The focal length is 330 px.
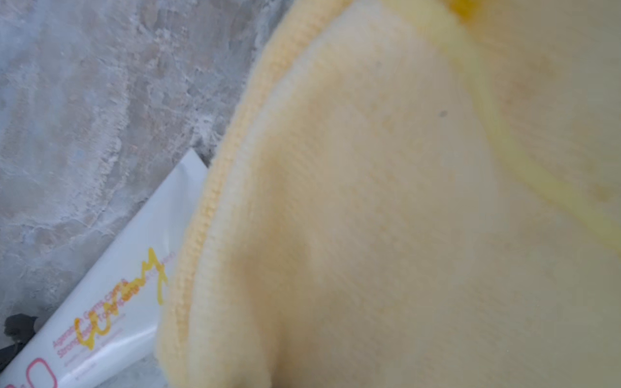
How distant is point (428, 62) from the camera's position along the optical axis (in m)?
0.068

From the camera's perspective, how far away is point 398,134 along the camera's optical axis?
0.226 feet

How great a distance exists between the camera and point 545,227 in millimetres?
86

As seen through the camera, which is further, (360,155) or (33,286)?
(33,286)

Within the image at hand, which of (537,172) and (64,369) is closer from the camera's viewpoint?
(537,172)

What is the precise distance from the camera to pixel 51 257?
0.134 meters

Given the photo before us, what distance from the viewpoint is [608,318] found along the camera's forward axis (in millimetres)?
93

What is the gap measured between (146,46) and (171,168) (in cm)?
4.2

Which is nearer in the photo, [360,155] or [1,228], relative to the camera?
[360,155]

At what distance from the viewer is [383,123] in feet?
0.223

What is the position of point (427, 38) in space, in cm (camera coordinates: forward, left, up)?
(6.8, -2.0, 2.6)

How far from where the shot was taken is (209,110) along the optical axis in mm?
115

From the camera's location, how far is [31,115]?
0.407ft

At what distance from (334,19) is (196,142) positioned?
6.6 cm

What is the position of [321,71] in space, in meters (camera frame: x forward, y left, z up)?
(0.068, -0.001, 0.022)

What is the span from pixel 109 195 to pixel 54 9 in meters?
0.070

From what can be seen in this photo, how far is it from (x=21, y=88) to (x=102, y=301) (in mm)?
93
